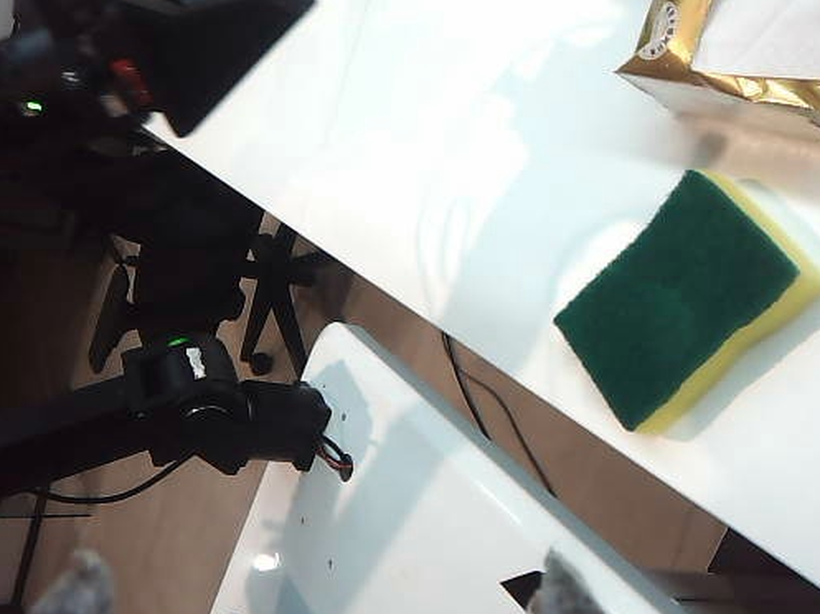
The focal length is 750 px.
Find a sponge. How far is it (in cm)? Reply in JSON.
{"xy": [711, 276], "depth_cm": 31.6}
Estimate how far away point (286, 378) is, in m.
2.321
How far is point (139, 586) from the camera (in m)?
2.931
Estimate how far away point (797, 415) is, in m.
0.308
